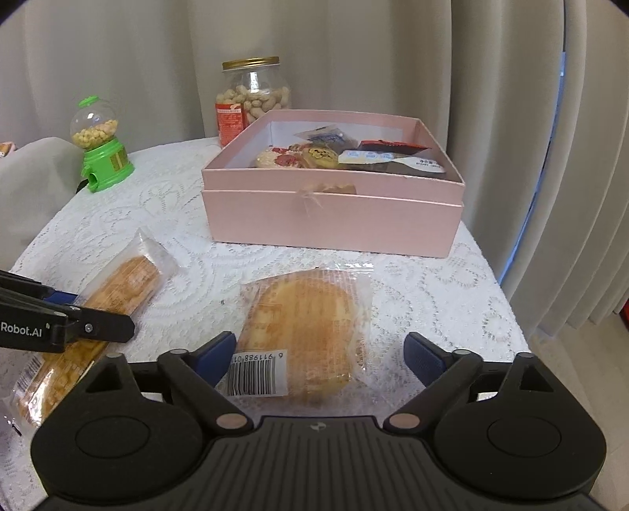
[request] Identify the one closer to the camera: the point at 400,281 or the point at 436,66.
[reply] The point at 400,281
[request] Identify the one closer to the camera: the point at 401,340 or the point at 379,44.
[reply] The point at 401,340
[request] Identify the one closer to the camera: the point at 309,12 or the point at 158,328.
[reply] The point at 158,328
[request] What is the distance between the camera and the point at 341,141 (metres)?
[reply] About 0.279 metres
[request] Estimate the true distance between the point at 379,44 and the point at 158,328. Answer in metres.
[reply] About 0.489 metres
